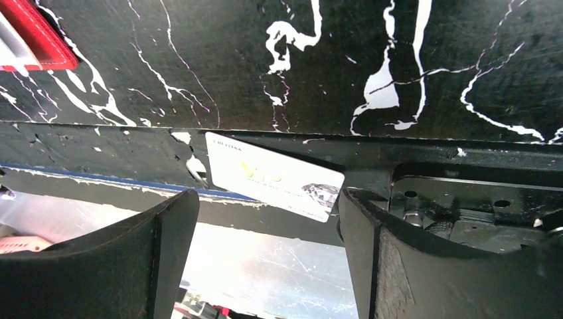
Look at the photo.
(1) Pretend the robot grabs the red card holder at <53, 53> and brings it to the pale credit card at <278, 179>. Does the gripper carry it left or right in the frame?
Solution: Right
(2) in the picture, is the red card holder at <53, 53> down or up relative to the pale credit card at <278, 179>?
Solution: Up
